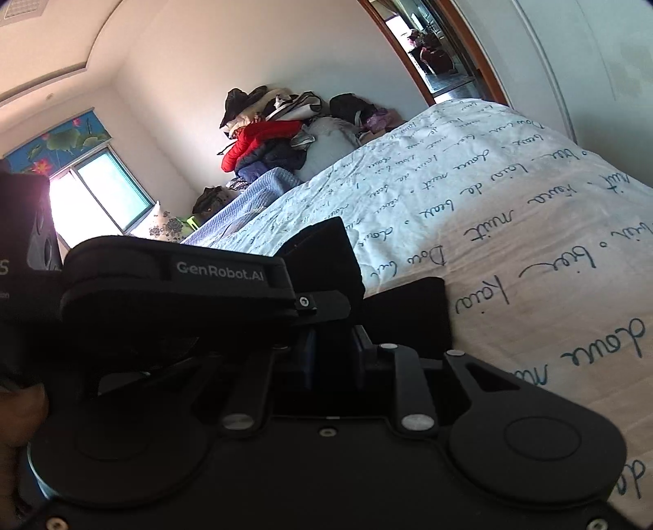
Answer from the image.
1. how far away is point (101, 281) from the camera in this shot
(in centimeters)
5.8 centimeters.
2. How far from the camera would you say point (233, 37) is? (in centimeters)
216.6 centimeters.
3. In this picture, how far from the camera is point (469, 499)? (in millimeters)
34 millimeters.
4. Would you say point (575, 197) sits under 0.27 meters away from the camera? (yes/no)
Yes.
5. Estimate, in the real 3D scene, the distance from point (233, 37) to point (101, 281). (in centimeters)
311.9 centimeters.
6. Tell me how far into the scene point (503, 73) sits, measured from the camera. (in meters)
1.034 meters.
